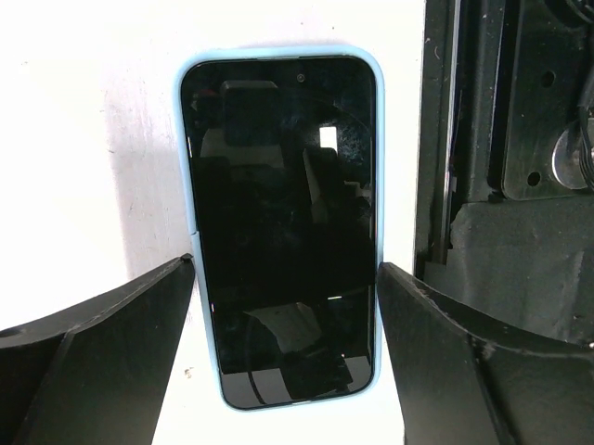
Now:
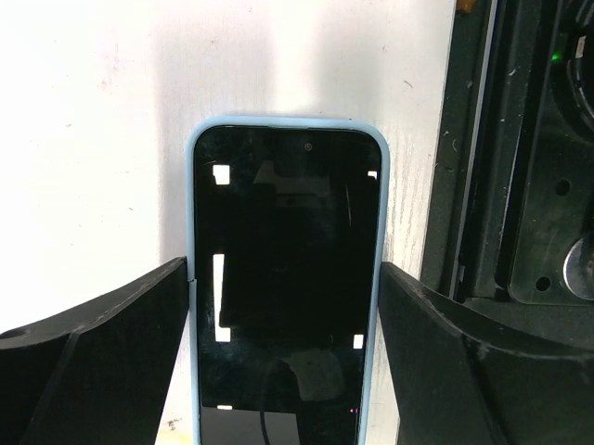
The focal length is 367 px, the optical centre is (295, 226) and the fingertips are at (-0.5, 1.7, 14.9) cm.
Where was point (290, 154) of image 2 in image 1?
[283, 87]
